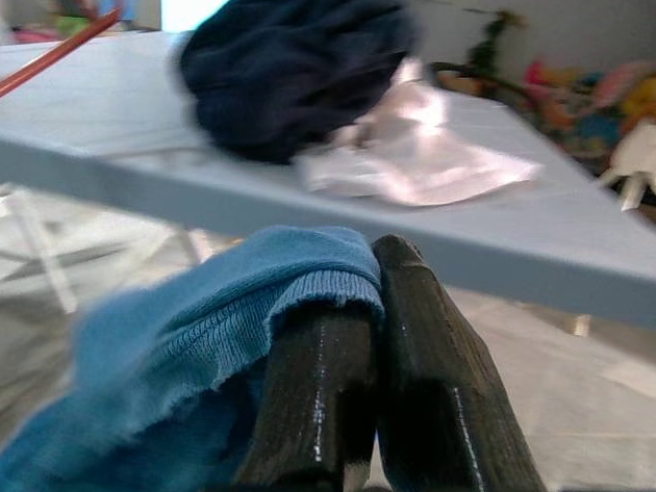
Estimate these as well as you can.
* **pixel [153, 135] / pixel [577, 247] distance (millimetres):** 362
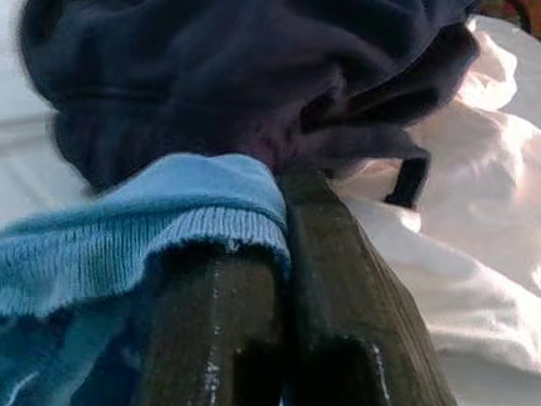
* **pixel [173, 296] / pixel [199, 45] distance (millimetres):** 102
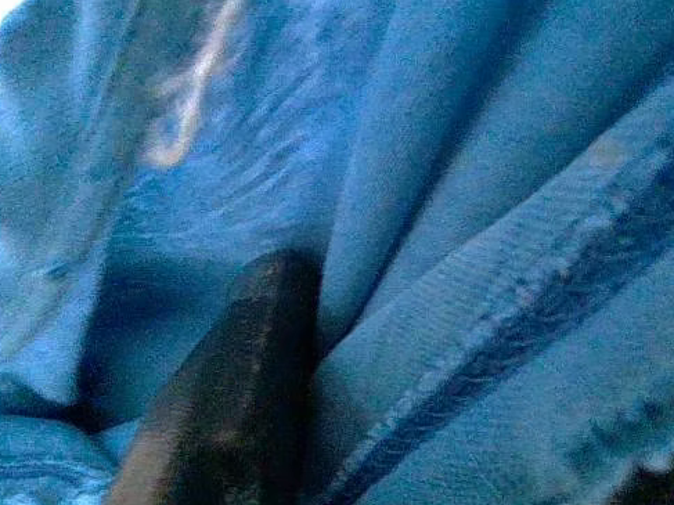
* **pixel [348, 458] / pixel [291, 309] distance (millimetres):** 23
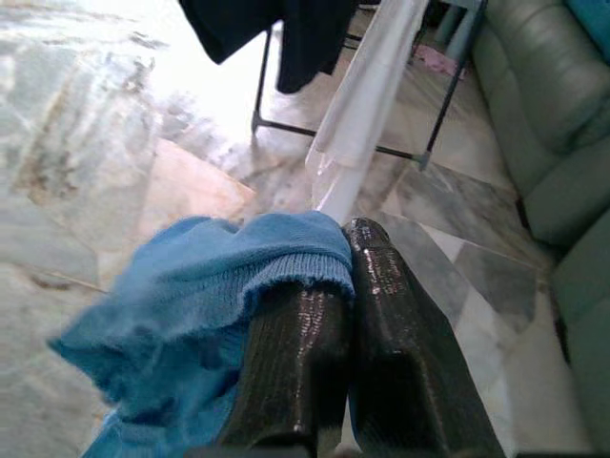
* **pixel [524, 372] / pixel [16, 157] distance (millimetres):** 1339
